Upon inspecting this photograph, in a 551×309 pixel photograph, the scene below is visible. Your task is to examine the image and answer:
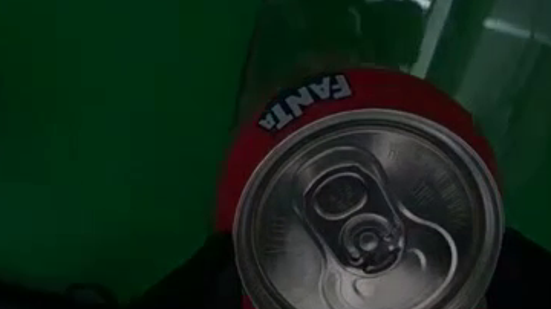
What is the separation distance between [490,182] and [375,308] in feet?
0.11

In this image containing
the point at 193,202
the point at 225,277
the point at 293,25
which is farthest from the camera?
the point at 193,202

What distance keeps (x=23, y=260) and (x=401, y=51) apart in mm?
259

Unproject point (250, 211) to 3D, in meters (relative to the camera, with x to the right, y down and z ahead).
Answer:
(-0.005, 0.011, 0.099)

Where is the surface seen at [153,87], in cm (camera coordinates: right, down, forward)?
(-6.5, -3.6, 27.4)

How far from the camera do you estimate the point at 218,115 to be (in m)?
0.28

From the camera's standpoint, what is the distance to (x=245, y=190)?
0.322 feet

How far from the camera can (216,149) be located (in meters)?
0.28

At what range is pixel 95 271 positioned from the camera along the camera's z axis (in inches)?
12.33

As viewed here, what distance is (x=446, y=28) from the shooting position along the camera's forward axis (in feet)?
0.83

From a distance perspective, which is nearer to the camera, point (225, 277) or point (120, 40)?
point (225, 277)

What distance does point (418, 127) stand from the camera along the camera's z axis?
0.09 meters

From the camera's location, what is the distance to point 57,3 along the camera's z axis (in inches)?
10.34

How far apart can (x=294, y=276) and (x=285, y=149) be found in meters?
0.03

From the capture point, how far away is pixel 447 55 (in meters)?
0.26

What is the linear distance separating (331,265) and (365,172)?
2.1 cm

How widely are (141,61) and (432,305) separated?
214mm

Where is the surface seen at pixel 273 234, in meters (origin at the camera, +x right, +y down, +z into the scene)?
(0.000, 0.016, 0.100)

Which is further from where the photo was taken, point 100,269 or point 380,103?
point 100,269

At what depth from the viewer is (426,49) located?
0.26 m

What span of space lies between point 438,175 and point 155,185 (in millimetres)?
222

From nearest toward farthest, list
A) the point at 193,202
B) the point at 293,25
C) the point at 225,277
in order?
the point at 225,277 < the point at 293,25 < the point at 193,202
